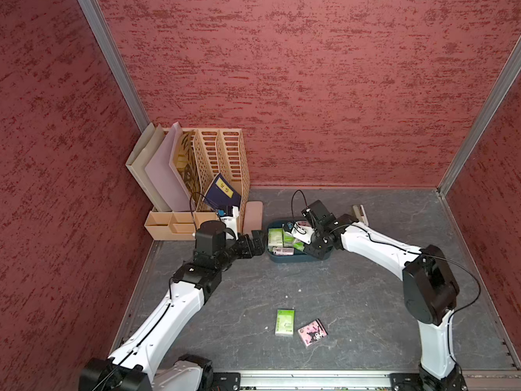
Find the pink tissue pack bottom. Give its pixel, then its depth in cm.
(315, 330), 82.7 cm
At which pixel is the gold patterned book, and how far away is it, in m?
(184, 163), 1.018 m
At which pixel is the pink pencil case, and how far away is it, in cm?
(253, 220), 109.7 cm
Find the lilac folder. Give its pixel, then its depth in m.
(159, 168), 0.920 m
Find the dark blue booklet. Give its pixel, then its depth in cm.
(220, 194), 106.8 cm
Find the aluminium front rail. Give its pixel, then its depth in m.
(508, 387), 0.775 m
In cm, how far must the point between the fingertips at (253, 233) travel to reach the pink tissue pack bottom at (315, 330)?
33.8
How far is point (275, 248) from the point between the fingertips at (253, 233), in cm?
16.9
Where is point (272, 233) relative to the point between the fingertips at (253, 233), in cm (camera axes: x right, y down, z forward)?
4.4, 1.2, 17.1
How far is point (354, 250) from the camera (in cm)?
65.4
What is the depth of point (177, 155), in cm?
95.0
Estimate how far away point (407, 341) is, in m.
0.837
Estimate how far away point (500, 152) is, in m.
0.934
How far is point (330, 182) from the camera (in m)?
1.259
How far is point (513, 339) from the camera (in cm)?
88.2
